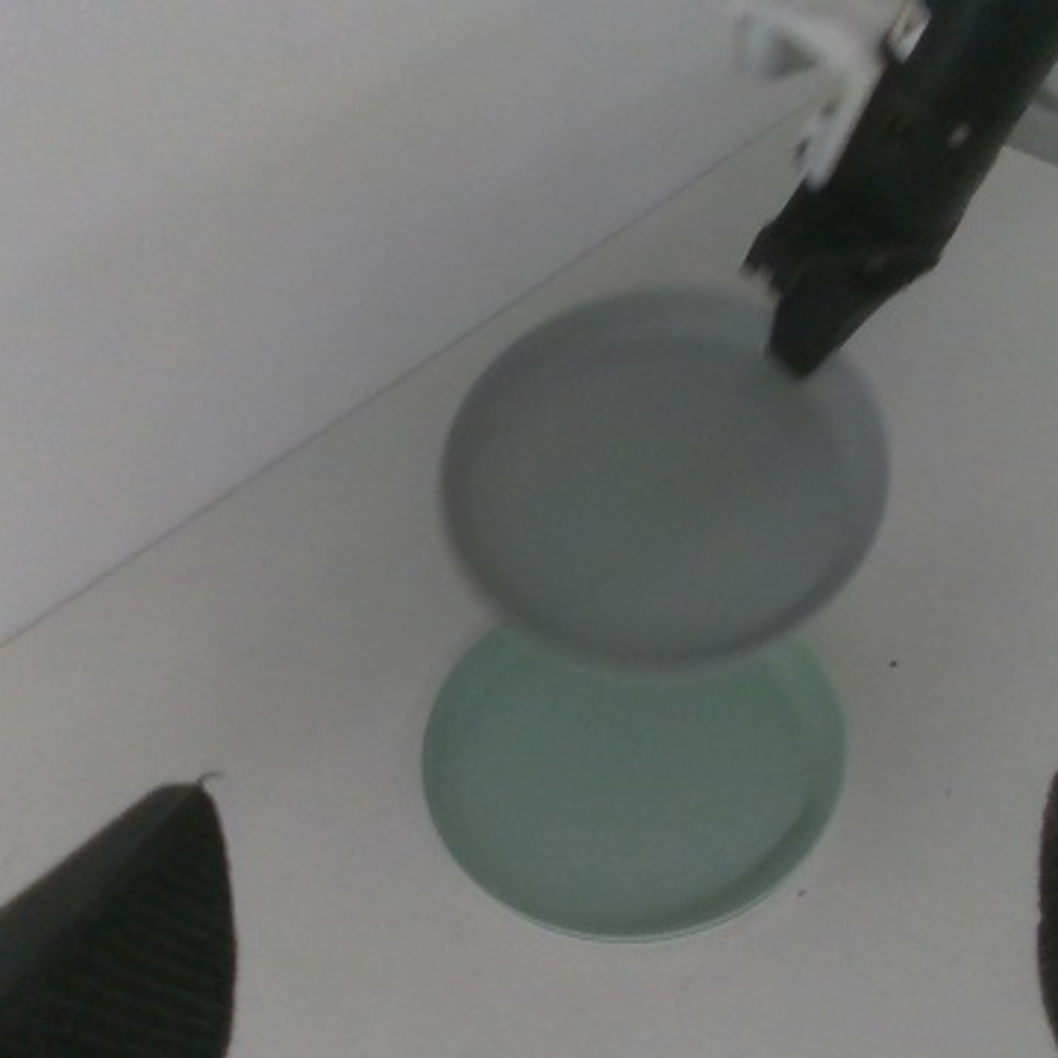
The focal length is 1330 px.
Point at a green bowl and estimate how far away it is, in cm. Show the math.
Position in the image: (636, 809)
Opposite edges: (425, 777), (836, 799)
Size in the image = √((836 - 425)² + (799 - 777)²) = 412 px
Actual size ≈ 18.2 cm
Depth = focal length · actual size / size in the image = 1330 · 18.2 / 412 = 58.8 cm
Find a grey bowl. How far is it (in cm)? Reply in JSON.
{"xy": [662, 483], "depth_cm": 54.5}
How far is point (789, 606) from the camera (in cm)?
52.2
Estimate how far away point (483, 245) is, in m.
0.79
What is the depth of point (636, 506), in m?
0.54
